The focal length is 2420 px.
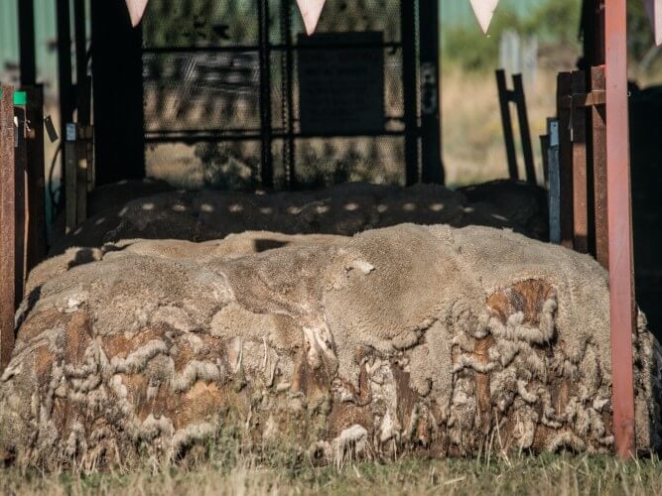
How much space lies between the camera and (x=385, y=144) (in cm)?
2435

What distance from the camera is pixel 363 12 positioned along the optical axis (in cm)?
2420

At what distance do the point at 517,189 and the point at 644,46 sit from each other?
49.0 m

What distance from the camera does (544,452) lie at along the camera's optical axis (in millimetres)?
12285

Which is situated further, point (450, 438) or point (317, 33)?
point (317, 33)

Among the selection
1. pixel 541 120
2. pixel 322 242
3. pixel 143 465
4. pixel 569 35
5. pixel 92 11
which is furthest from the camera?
pixel 569 35

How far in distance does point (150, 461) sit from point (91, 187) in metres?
10.5

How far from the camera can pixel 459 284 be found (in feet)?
42.1

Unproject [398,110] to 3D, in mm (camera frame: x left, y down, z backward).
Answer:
(-678, -1380, -24330)

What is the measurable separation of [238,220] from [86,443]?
7.38 metres

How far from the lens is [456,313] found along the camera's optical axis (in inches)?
496

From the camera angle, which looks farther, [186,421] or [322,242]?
[322,242]

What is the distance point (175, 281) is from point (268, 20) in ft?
37.9

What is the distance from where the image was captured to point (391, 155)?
24.3m

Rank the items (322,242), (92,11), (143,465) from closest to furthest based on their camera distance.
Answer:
(143,465) → (322,242) → (92,11)

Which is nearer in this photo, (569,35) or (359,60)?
(359,60)

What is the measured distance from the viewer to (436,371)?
40.3ft

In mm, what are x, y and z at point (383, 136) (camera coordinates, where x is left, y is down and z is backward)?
(-527, -1119, -24283)

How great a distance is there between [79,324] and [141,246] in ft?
10.7

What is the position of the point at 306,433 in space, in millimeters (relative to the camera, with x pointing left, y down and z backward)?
(123, 915, -11976)

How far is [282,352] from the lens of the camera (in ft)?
40.0

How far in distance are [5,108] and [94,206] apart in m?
7.47

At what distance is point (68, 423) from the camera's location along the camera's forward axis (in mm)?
11996
